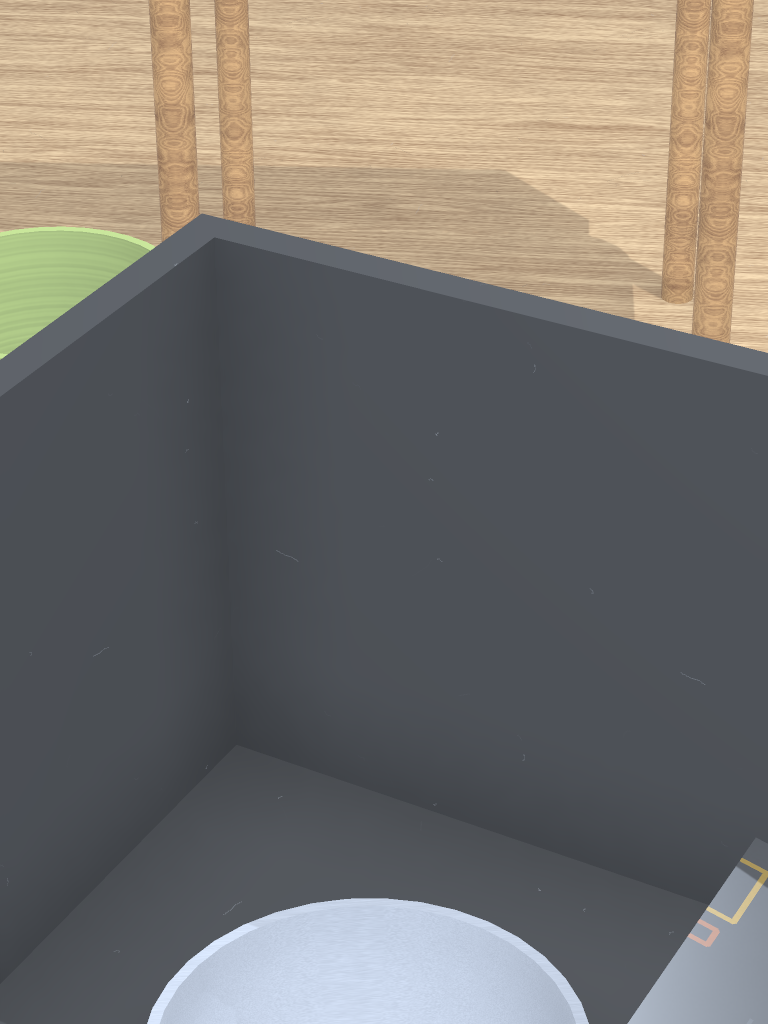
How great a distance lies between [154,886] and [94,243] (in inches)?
9.65

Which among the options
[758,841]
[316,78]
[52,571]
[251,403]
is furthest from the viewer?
[316,78]

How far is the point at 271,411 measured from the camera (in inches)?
29.07

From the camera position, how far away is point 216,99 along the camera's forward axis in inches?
107.86

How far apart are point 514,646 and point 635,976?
3.67 inches

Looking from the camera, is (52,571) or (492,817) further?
(492,817)

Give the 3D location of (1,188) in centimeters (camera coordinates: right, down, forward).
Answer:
(-36.0, -30.4, 256.8)

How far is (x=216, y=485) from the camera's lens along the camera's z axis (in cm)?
75.5

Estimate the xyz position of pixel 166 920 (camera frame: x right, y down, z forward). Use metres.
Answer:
(-0.059, 0.111, 0.741)

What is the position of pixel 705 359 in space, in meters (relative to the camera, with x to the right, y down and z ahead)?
(0.078, -0.037, 0.662)

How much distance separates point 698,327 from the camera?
1.951 m

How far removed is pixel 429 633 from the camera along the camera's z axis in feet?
2.456

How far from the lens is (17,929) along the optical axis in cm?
72.1

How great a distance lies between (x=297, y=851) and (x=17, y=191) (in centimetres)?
186.7

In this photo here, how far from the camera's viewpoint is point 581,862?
76.1cm

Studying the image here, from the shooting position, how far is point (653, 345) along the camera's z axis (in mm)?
668

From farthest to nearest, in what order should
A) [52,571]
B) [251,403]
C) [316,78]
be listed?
[316,78]
[251,403]
[52,571]

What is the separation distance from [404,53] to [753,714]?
7.206ft

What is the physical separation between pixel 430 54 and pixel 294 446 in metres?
2.144

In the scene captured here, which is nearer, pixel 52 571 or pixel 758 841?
pixel 758 841

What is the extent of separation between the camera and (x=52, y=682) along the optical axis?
0.704 meters

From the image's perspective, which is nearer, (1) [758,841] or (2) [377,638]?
(1) [758,841]

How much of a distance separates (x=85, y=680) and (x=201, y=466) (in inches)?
2.71
